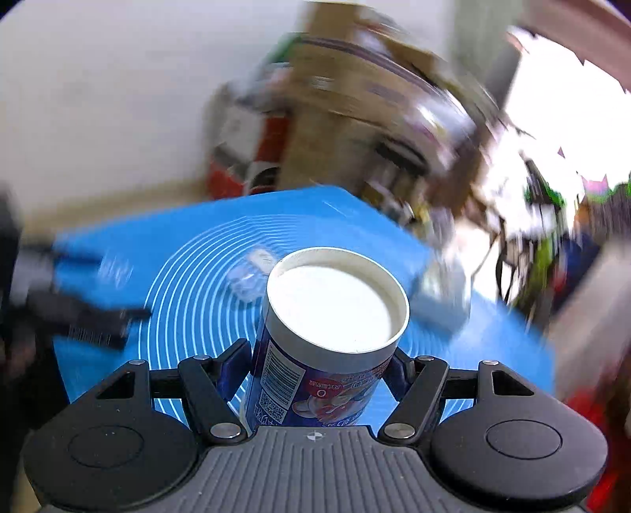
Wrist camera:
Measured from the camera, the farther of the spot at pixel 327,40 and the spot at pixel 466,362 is the spot at pixel 327,40.
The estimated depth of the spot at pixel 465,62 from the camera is 129 cm.
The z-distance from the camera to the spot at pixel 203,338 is 29 cm.
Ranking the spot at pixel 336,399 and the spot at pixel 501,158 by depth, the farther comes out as the spot at pixel 501,158.
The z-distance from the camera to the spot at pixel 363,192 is 96 cm.
